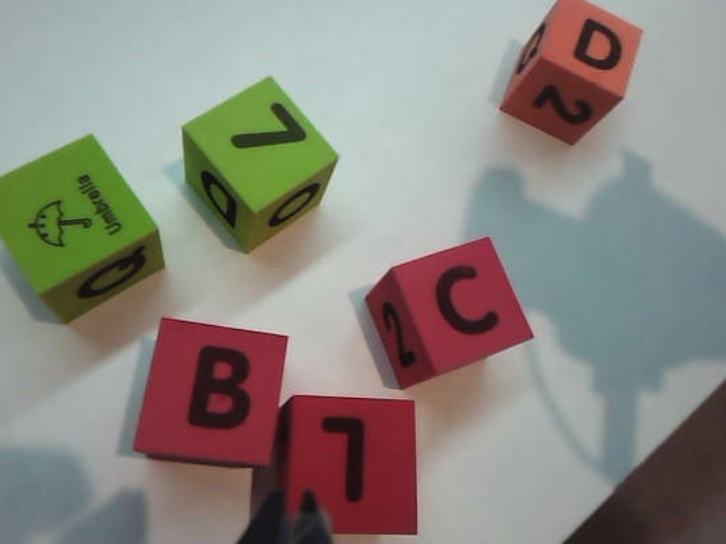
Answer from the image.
- How far is point (421, 279) located from point (203, 314)? I need it in inches.
- 4.2 inches
- How far is point (681, 3) located from point (652, 153)? I need it in inches.
- 5.2 inches
- How far is point (696, 353) located from point (419, 501)? I need it in inches.
- 7.2 inches
